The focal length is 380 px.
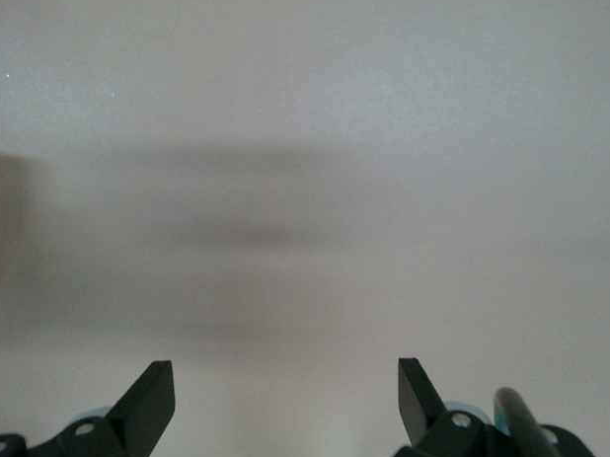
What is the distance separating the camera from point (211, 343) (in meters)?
0.57

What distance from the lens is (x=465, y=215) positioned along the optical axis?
1.601ft

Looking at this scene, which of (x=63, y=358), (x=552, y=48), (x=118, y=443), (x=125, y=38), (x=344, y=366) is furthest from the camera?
(x=63, y=358)

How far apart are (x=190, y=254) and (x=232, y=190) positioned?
112mm

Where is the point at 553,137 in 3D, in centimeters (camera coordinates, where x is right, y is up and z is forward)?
(30.1, 11.0, 45.4)

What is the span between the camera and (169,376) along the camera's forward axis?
14.7 centimetres

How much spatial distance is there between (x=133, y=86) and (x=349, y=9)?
0.28 m

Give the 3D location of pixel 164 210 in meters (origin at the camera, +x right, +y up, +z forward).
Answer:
(-0.192, 0.024, 0.524)

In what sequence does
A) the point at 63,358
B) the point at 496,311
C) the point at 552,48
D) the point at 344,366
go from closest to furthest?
the point at 552,48 < the point at 496,311 < the point at 344,366 < the point at 63,358

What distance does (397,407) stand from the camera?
570mm

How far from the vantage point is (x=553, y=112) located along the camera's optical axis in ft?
1.47

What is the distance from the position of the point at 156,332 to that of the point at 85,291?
12.0 centimetres

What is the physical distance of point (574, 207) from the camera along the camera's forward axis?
1.551ft

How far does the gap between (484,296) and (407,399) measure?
16.94 inches

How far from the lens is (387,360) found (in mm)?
552

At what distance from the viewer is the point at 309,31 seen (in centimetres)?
44.9

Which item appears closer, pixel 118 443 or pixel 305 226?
pixel 118 443

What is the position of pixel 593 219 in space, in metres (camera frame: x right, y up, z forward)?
(0.367, 0.011, 0.474)

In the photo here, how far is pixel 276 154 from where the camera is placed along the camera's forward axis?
49.0cm

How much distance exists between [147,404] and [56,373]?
2.032ft

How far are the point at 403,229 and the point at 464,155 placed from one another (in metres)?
0.12

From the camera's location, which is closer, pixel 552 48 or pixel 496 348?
pixel 552 48
